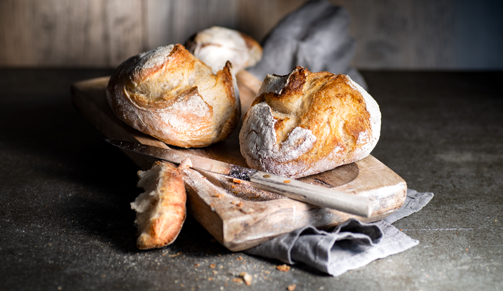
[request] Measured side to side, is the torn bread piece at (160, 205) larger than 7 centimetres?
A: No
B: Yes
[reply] A
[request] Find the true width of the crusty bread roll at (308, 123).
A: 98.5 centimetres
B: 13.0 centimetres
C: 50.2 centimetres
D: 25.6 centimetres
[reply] B
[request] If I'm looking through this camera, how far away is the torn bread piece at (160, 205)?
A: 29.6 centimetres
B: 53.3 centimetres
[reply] B
